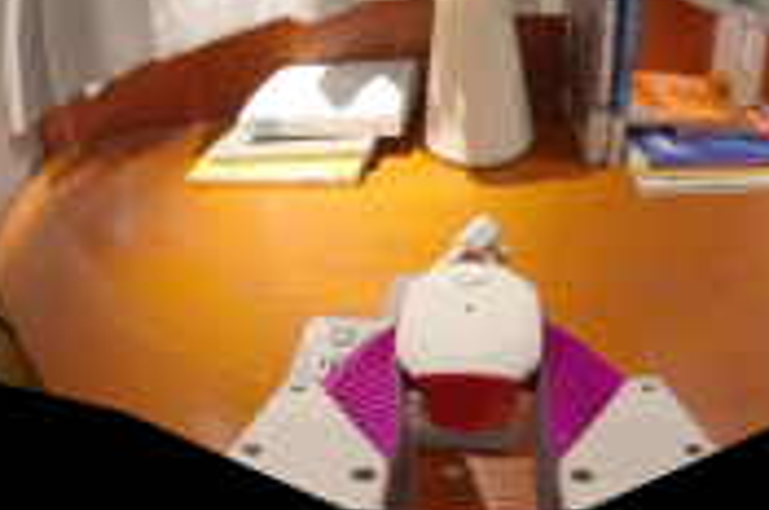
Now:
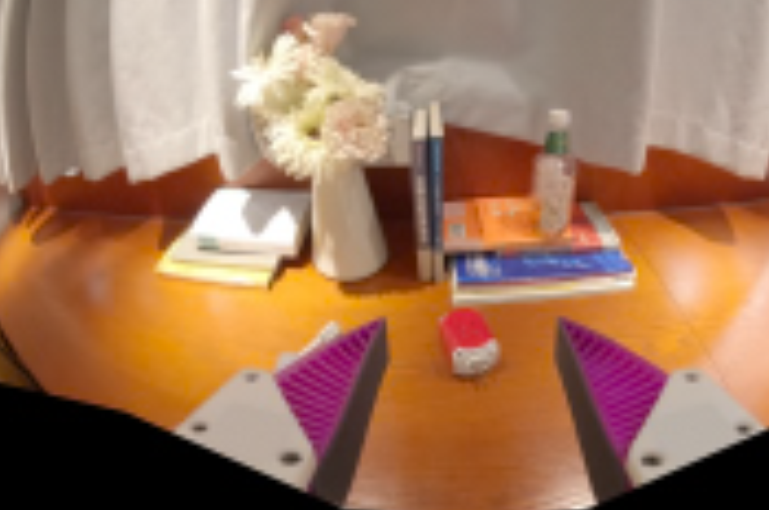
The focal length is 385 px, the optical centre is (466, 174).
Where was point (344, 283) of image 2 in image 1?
[477, 170]
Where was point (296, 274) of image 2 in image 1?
[399, 163]
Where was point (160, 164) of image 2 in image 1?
[203, 30]
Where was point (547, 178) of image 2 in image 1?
[735, 35]
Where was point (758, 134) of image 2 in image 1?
out of view
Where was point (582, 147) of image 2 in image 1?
[759, 11]
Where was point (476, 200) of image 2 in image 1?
[634, 72]
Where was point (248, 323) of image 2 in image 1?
[326, 233]
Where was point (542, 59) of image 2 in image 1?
out of view
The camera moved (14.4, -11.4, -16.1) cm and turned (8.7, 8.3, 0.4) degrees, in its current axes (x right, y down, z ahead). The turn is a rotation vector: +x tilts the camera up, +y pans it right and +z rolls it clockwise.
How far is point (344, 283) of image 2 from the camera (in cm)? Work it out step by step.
In image 1: (477, 170)
Lens distortion: too large to triangulate
Estimated depth ≈ 57.5 cm
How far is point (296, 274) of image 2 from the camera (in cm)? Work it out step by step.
In image 1: (399, 163)
Lens distortion: too large to triangulate
Estimated depth ≈ 58.5 cm
